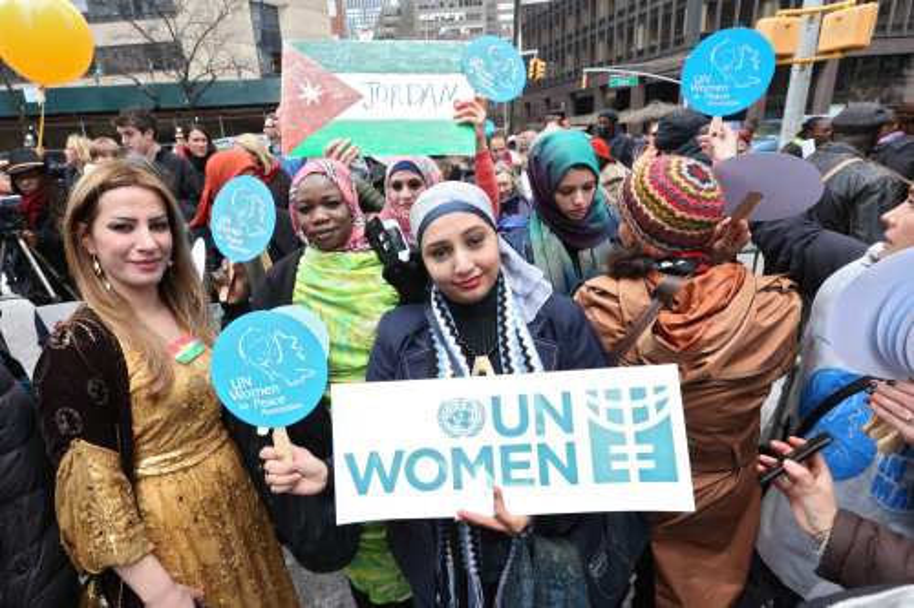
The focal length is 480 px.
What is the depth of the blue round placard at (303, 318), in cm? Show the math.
Edge pixels: (275, 307), (329, 354)
Actual span ≈ 23.4 cm
Span in pixels = √((329 - 275)² + (354 - 307)²) = 72 px
Distance = focal length × actual span / span in pixels = 480 × 23.4 / 72 = 156.0 cm
